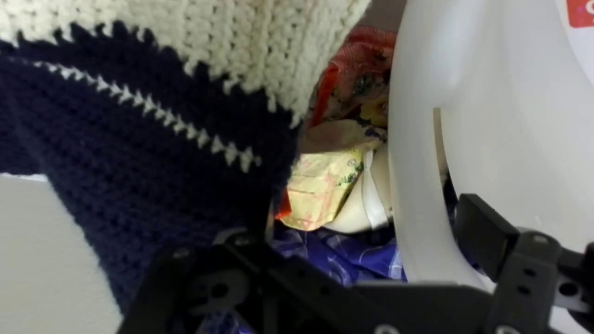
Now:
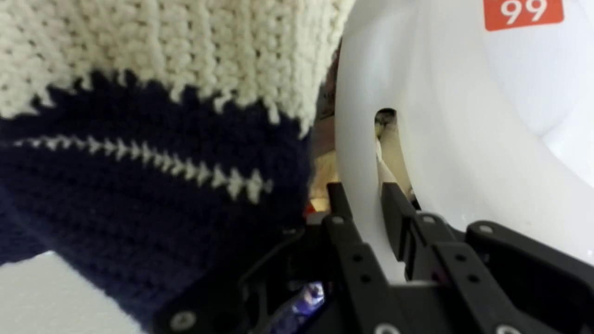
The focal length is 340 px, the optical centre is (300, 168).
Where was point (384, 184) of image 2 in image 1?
moved
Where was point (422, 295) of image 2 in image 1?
on the gripper
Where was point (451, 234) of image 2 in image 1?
on the gripper
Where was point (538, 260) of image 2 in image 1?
on the gripper
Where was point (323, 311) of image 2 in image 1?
on the gripper
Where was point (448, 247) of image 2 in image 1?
on the gripper
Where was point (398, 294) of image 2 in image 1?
on the gripper
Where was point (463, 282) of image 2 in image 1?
on the gripper
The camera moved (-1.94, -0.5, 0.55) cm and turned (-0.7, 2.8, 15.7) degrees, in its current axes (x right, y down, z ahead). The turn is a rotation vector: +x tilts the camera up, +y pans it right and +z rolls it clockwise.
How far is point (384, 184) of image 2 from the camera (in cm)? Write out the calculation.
Match in image 1: it moved, so can't triangulate
Depth by eye ≈ 16.5 cm
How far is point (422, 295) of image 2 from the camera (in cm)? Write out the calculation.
Match in image 1: it moves with the camera, so can't triangulate
Depth by eye ≈ 9.2 cm
